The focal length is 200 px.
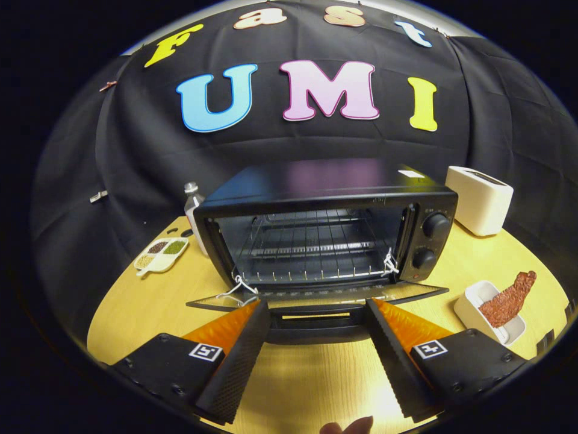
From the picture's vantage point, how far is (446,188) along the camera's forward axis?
195mm

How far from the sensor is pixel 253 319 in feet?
0.356

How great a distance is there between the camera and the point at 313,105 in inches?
23.29

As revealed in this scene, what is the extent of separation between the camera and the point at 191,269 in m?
0.404

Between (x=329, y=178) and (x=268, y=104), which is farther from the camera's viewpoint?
(x=268, y=104)

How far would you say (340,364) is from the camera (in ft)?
0.567

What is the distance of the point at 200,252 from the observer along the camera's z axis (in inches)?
18.10

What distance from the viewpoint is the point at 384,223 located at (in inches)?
11.73

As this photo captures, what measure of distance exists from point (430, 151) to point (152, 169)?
1.201 meters

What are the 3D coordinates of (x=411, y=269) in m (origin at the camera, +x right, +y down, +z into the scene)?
(0.181, 0.089, 0.244)

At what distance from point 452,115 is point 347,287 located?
0.960m

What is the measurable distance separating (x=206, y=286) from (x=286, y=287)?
17.3 centimetres

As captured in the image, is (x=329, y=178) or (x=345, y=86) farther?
(x=345, y=86)

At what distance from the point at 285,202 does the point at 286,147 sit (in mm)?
540

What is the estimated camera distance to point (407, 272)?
248 mm

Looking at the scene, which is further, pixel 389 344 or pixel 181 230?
pixel 181 230

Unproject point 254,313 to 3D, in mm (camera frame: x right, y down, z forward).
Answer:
(-25, 74, 117)

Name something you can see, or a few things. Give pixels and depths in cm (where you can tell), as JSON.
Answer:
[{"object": "bottle", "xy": [191, 205]}, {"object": "small white dish", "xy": [480, 308]}, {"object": "worktop", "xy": [310, 374]}, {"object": "white toaster", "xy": [478, 208], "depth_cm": 32.6}, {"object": "divided tray", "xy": [161, 254], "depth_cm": 45.7}, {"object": "food", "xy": [507, 299]}]
